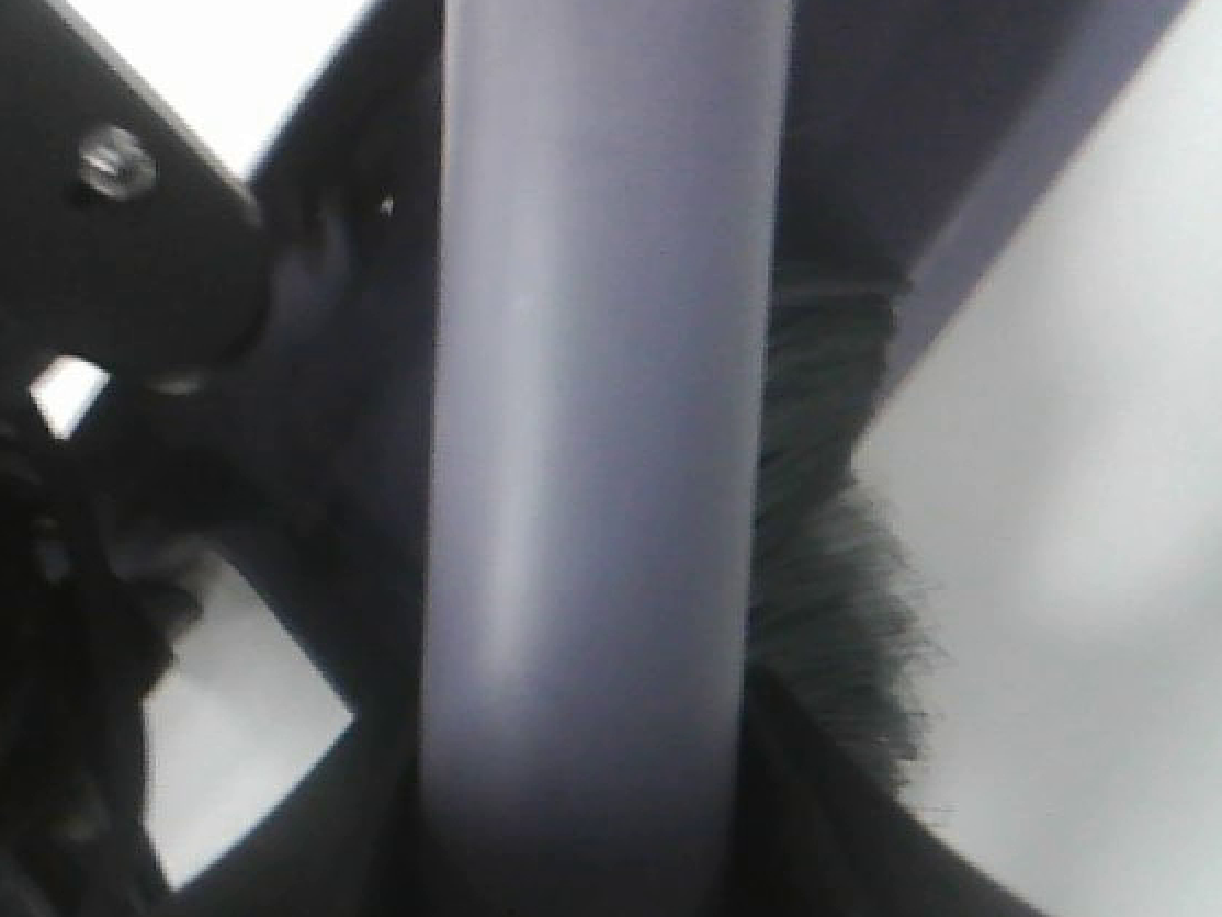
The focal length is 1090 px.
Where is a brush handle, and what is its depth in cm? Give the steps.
Position in the image: (606, 413)
Opposite edges: (431, 496), (751, 507)
Size in the image = √((751 − 431)² + (507 − 496)²) = 320 px
Actual size ≈ 2.8 cm
Depth = focal length × actual size ÷ size in the image = 1090 × 2.8 ÷ 320 = 9.5 cm
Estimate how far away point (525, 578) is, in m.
0.091
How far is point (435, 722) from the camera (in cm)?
9.8
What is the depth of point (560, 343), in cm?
9.0
